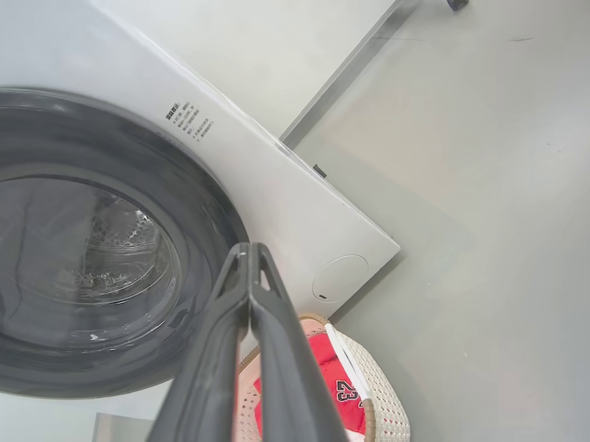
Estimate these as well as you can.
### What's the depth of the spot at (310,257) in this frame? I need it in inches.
19.9 inches.

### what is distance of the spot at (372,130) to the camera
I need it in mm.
870 millimetres.

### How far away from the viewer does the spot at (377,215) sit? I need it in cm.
70.5 centimetres.

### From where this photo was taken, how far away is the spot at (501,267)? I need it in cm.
47.8 centimetres.

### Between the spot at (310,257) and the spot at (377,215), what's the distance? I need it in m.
0.263 metres.

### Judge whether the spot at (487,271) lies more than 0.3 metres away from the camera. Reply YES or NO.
YES.

